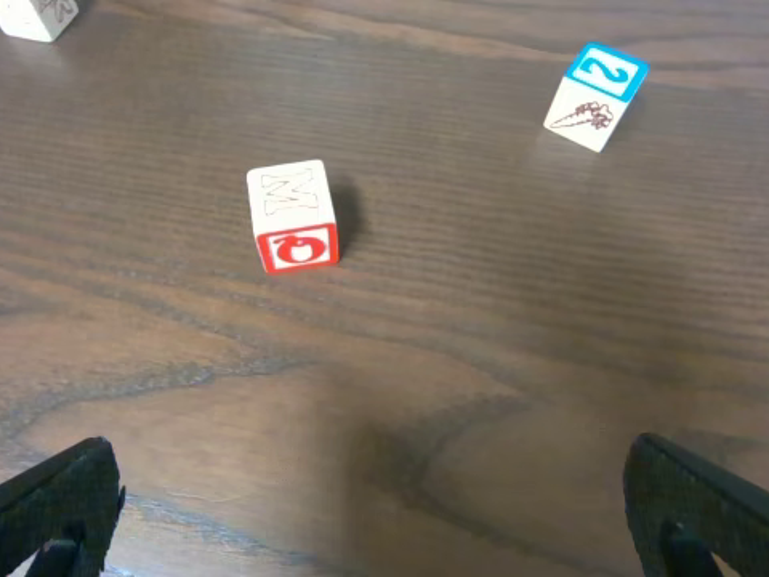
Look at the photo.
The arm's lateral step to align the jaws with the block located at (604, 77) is 4.0 in to the right.
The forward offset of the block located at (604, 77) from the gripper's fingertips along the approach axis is 6.6 in.
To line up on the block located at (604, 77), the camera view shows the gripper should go up.
